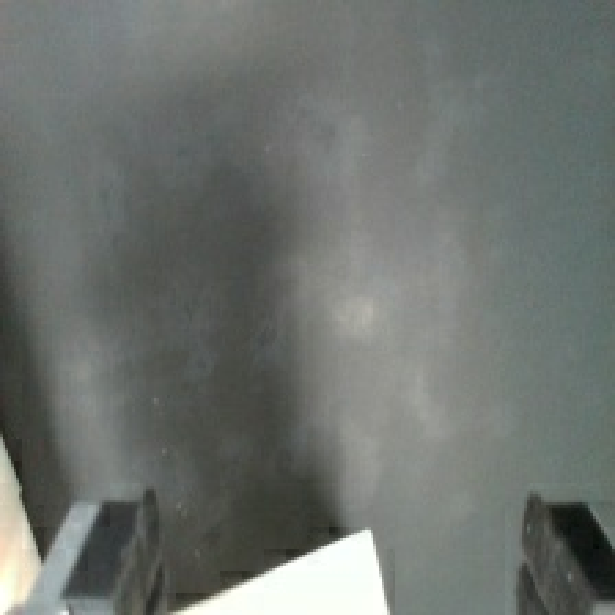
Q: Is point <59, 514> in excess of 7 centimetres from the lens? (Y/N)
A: Y
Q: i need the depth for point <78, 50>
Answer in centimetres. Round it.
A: approx. 12 centimetres
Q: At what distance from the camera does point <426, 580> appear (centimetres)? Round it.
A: approx. 20 centimetres
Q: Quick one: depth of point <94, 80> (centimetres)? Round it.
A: approx. 12 centimetres
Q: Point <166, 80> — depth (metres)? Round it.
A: approx. 0.12 metres
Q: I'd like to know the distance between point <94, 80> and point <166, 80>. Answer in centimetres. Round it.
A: approx. 2 centimetres
